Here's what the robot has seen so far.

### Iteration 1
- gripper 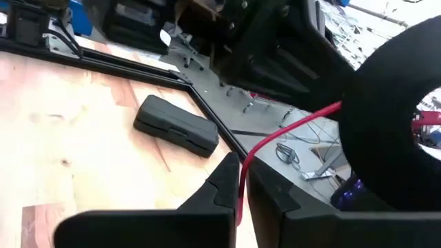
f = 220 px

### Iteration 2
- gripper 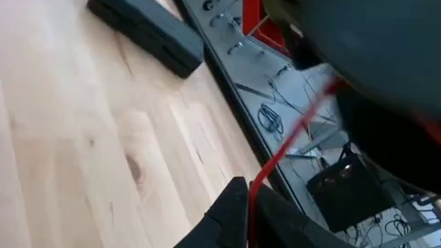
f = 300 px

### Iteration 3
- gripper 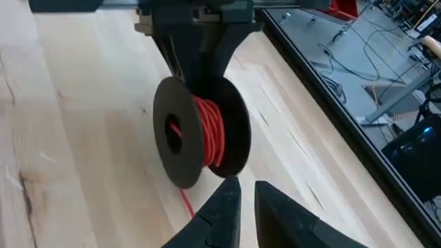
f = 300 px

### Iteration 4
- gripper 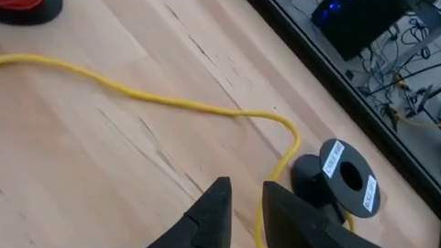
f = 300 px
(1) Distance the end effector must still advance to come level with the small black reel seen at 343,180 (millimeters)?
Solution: ~106 mm
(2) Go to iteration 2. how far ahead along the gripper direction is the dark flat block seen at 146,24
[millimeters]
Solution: ~307 mm
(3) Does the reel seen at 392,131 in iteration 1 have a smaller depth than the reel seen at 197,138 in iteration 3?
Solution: Yes
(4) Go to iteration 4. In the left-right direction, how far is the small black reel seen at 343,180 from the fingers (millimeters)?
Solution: Right: 83 mm
